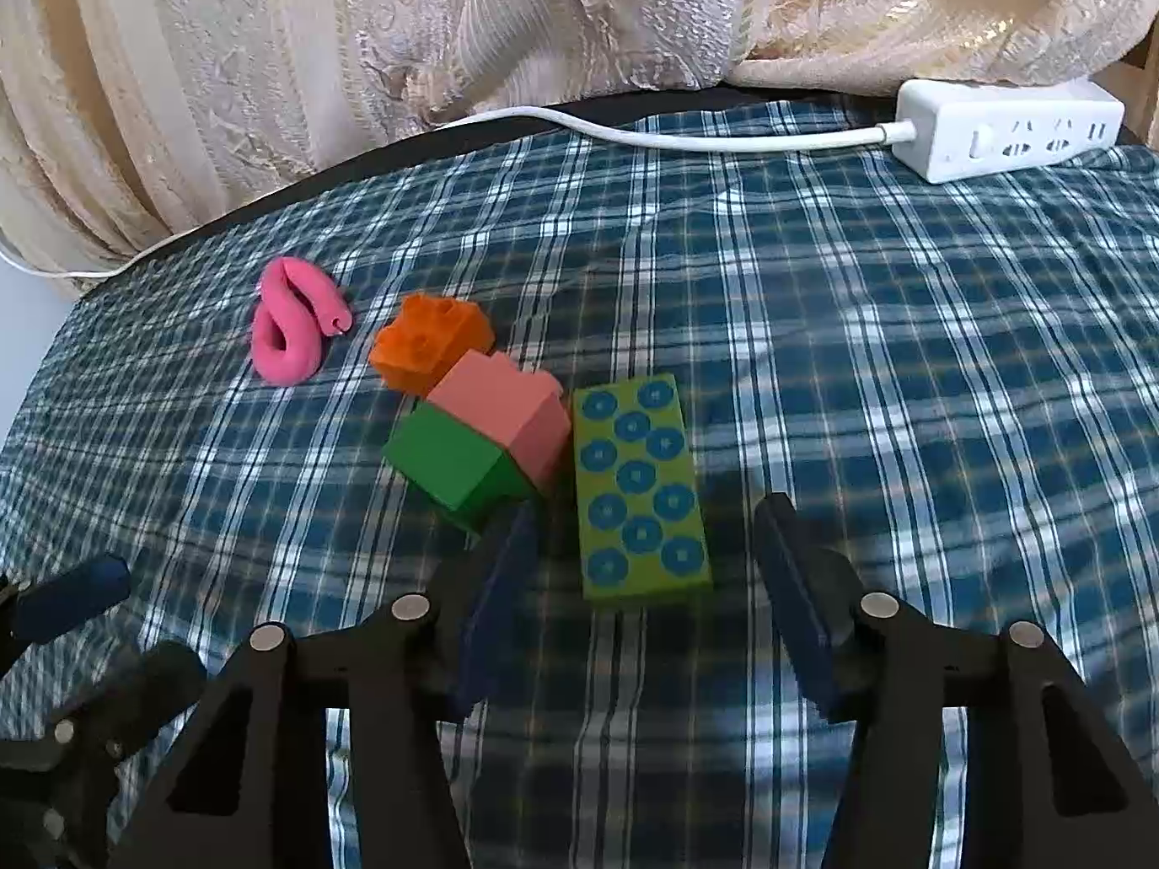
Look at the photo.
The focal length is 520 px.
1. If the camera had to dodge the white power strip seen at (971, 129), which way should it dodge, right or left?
left
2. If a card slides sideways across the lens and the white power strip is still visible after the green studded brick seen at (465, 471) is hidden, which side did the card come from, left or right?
left
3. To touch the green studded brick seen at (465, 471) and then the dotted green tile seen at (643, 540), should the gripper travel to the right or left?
right
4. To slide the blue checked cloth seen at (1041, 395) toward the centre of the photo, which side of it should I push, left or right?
right
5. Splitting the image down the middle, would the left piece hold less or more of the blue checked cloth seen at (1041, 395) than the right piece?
less
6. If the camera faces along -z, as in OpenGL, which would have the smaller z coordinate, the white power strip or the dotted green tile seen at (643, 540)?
the white power strip
